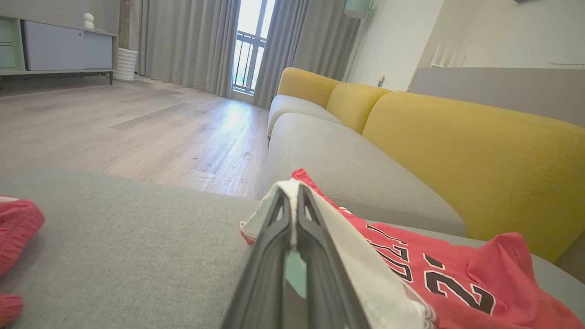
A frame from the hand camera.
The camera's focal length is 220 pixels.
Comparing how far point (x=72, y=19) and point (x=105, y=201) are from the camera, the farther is point (x=72, y=19).
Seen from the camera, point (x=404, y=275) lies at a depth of 0.8 feet.
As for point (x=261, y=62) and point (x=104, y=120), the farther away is point (x=261, y=62).
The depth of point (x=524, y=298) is 0.8 feet.
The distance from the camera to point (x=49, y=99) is 4.8 feet.
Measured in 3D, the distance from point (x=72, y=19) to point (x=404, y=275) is 10.4 feet.
